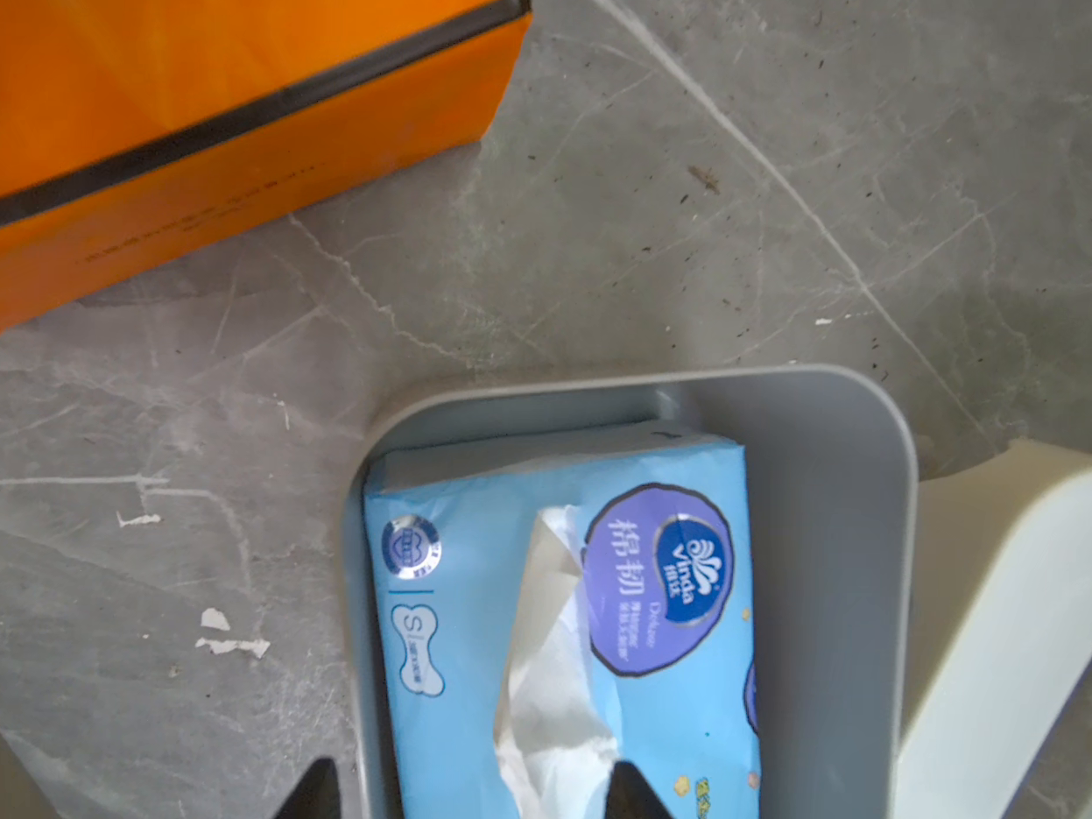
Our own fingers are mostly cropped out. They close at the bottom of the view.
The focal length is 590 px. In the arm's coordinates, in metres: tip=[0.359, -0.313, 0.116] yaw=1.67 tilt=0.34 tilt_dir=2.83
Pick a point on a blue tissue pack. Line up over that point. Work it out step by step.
Blue tissue pack: at (649, 483)
Where the gripper would land: (436, 659)
Error right in the image ≈ 0.053 m
Error up in the image ≈ 0.038 m
Image right, in the arm's axes = (cos(yaw), sin(yaw)) = (cos(1.67), sin(1.67)) = (-0.099, 0.995)
Image up, in the arm's axes = (-sin(yaw), cos(yaw)) = (-0.995, -0.099)
Move = error right · image right + error up · image up = 0.053 · (-0.099, 0.995) + 0.038 · (-0.995, -0.099) = (-0.043, 0.049) m
Target = tip + move = (0.359, -0.313) + (-0.043, 0.049) = (0.316, -0.264) m
Length of the move = √((-0.043)² + 0.049²) = 0.065 m
Lined up before moving (within 0.02 m)? 0.065 ≥ 0.02, so no
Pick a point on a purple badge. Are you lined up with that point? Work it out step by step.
Purple badge: at (661, 548)
Where the gripper would land: (436, 659)
Error right in the image ≈ 0.055 m
Error up in the image ≈ 0.024 m
Image right, in the arm's axes = (cos(yaw), sin(yaw)) = (cos(1.67), sin(1.67)) = (-0.099, 0.995)
Image up, in the arm's axes = (-sin(yaw), cos(yaw)) = (-0.995, -0.099)
Move = error right · image right + error up · image up = 0.055 · (-0.099, 0.995) + 0.024 · (-0.995, -0.099) = (-0.029, 0.052) m
Target = tip + move = (0.359, -0.313) + (-0.029, 0.052) = (0.330, -0.261) m
Length of the move = √((-0.029)² + 0.052²) = 0.060 m
Lined up (within 0.02 m)? 0.060 ≥ 0.02, so no
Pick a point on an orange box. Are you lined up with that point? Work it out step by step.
Orange box: at (53, 117)
Where the gripper would land: (436, 659)
Error right in the image ≈ -0.066 m
Error up in the image ≈ 0.103 m
Image right, in the arm's axes = (cos(yaw), sin(yaw)) = (cos(1.67), sin(1.67)) = (-0.099, 0.995)
Image up, in the arm's axes = (-sin(yaw), cos(yaw)) = (-0.995, -0.099)
Move = error right · image right + error up · image up = -0.066 · (-0.099, 0.995) + 0.103 · (-0.995, -0.099) = (-0.096, -0.076) m
Target = tip + move = (0.359, -0.313) + (-0.096, -0.076) = (0.263, -0.389) m
Length of the move = √((-0.096)² + (-0.076)²) = 0.122 m
Lined up (within 0.02 m)? 0.122 ≥ 0.02, so no
